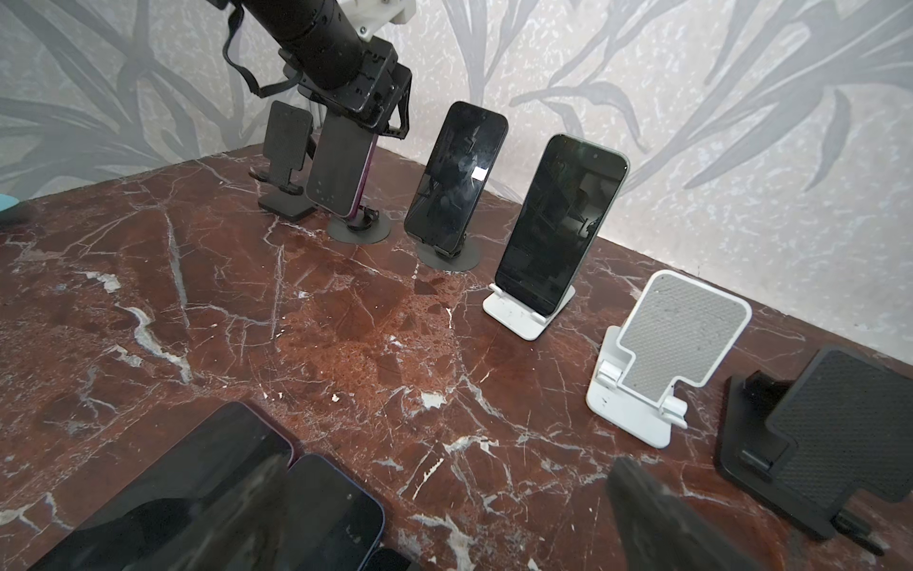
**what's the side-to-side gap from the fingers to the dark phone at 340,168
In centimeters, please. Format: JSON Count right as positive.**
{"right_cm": -12.3}

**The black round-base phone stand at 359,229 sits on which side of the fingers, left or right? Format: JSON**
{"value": "left"}

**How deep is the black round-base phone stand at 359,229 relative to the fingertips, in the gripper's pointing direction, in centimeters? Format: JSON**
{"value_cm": 34.9}

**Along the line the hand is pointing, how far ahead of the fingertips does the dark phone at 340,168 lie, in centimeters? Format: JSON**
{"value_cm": 31.7}

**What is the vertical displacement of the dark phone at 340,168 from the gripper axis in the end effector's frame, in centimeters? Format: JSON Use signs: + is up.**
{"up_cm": 3.9}

